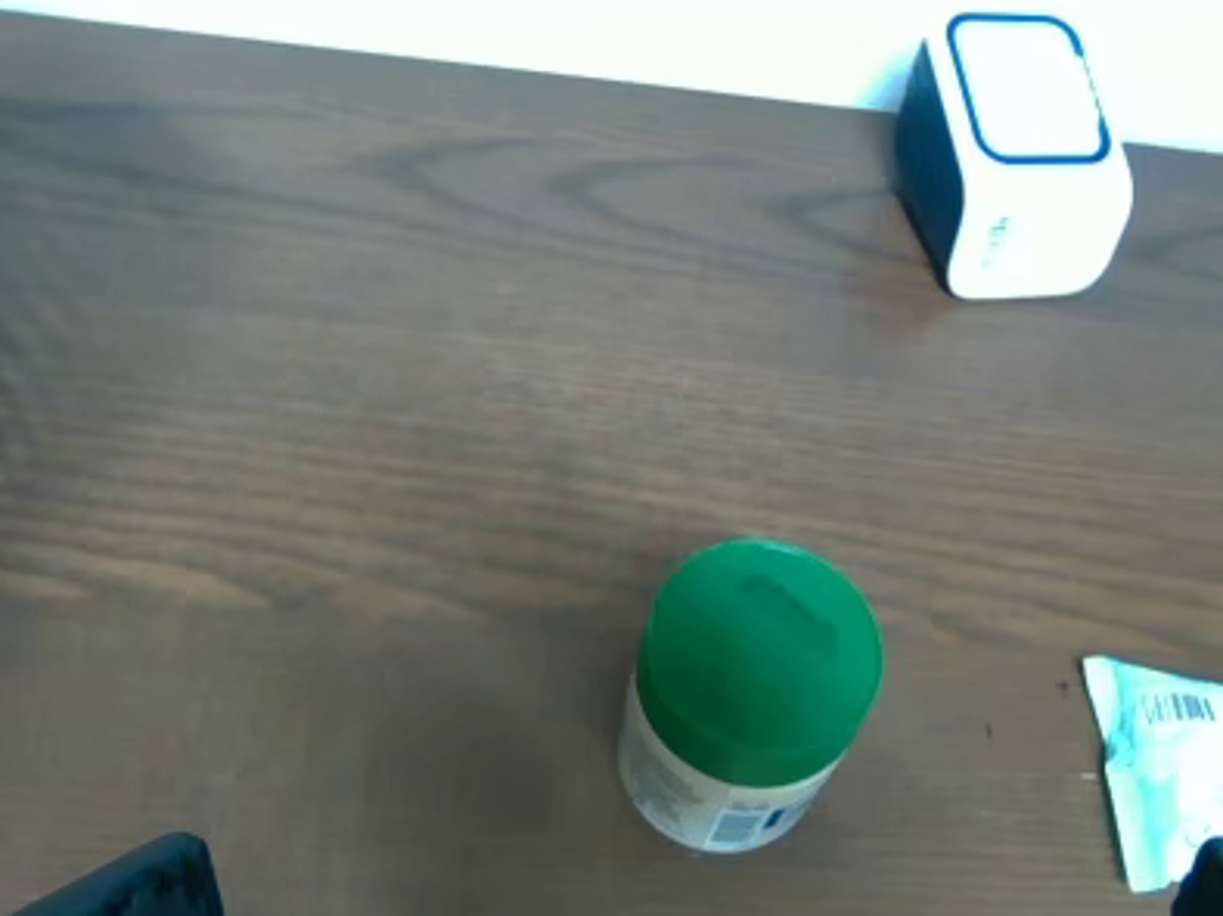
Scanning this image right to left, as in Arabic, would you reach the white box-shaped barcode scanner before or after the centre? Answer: before
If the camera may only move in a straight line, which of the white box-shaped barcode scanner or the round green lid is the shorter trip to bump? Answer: the round green lid
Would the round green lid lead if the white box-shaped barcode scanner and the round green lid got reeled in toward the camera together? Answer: yes
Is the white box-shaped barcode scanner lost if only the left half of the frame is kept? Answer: yes
